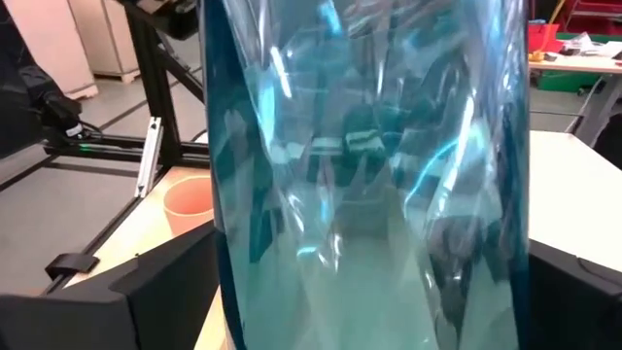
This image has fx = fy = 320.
### distance from camera to pixel (34, 234)? A rough figure will do.
1.59 m

### What's the 3D distance pixel (211, 241) to pixel (595, 243)? A rough figure will do.
0.37 m

### How far away from the viewer does pixel (202, 252) sit? A rough figure will do.
0.09 m

### Is pixel (109, 181) set back farther from the camera than pixel (564, 269)?
yes

### Please report how much more distance separates the camera from pixel (86, 119) than from pixel (595, 243). A rough figure will do.
2.51 m

### What's the 3D distance pixel (34, 234) to pixel (109, 181)? A rough figure will do.
0.51 m

### I'd like the distance from the camera to pixel (211, 241). A rough figure will do.
0.09 m

